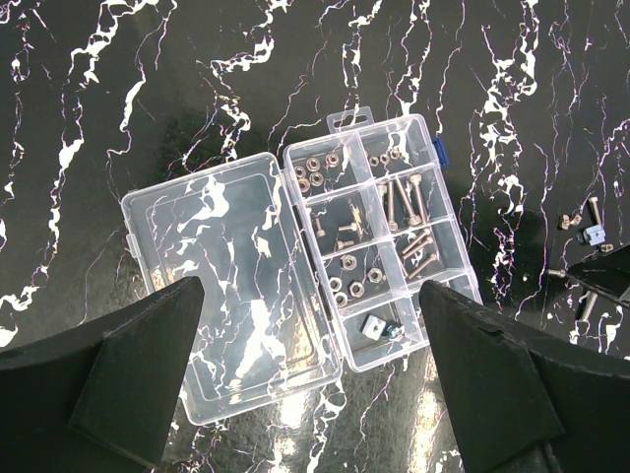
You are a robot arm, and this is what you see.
The depth of the organiser box @ (455, 246) exceeds that of the surface at (97, 373) by 276 millimetres.
The distance from the camera to the surface at (476, 142) comes out to 398 millimetres.
The distance separating the containers @ (345, 227) and the lid @ (217, 276) is roughly 124 millimetres.
From where the picture was taken, the surface at (614, 306) is about 419 millimetres away.
The range from the camera to the lid @ (217, 276) is 338 millimetres.
The containers @ (345, 227) appear at a camera distance of 359 millimetres.
The surface at (414, 327) has a depth from the camera of 335 millimetres.
